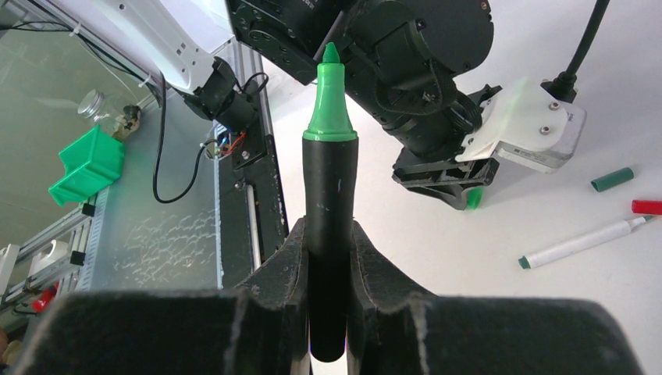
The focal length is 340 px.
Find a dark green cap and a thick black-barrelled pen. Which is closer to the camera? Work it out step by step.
Dark green cap: pixel (611, 178), depth ~ 30.9 cm
Thick black-barrelled pen: pixel (331, 203), depth ~ 9.4 cm
Compare the depths: 9.4 < 30.9
Answer: thick black-barrelled pen
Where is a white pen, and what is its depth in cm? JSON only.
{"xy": [581, 243], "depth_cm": 30.2}
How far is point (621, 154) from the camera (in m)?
0.32
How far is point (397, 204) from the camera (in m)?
0.41
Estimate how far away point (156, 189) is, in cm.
68.3
